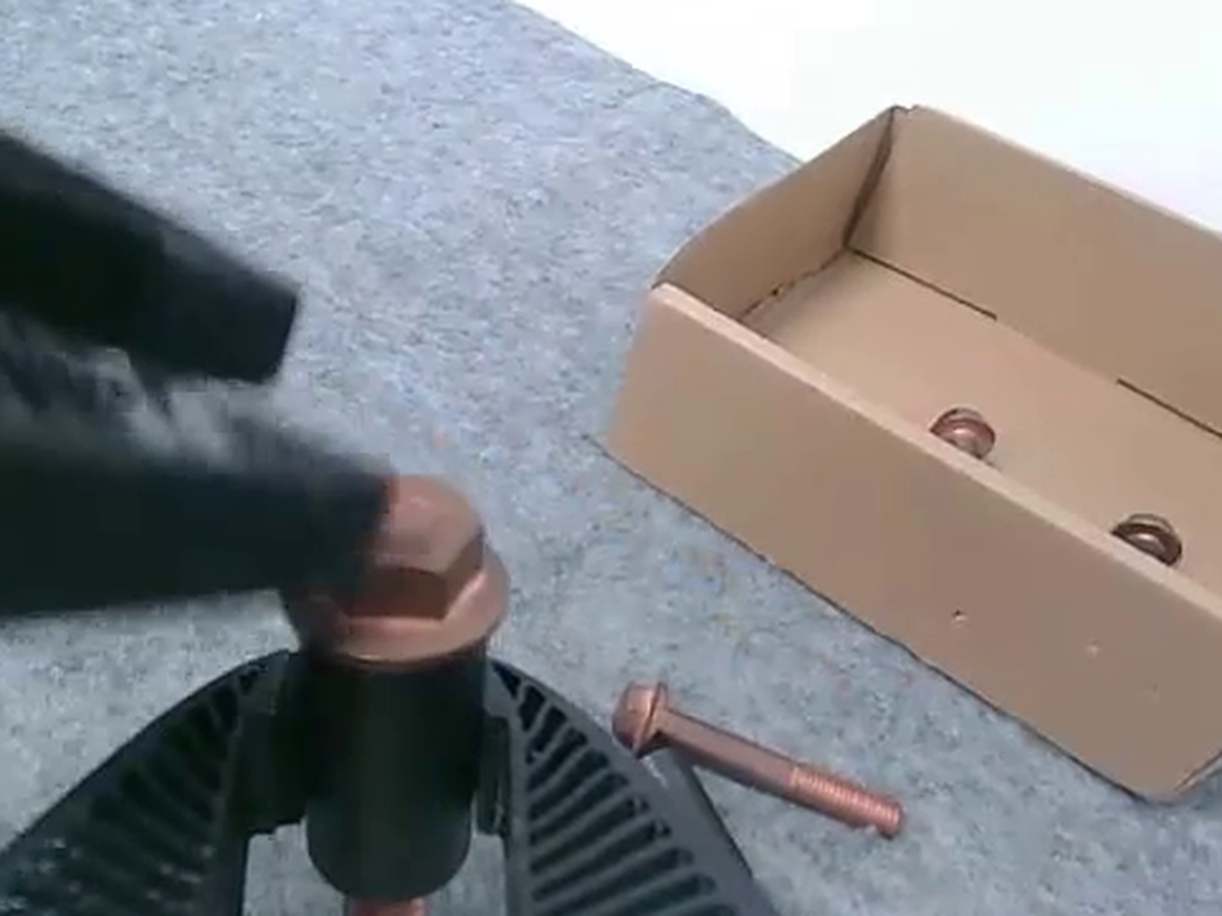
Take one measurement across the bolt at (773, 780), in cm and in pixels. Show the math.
Real size ~ 7.6 cm
Opposite edges: (617, 703), (887, 837)
Size in the image = sqrt((887 - 617)**2 + (837 - 703)**2) = 301 px
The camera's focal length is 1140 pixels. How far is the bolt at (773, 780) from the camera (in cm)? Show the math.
Distance from the camera = focal length * real size / size in the image = 1140 * 7.6 / 301 = 28.8 cm
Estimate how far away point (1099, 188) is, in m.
0.41
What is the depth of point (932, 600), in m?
0.32
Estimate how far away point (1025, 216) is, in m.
0.43
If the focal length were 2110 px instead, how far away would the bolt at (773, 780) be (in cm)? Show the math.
Distance from the camera = focal length * real size / size in the image = 2110 * 7.6 / 301 = 53.3 cm
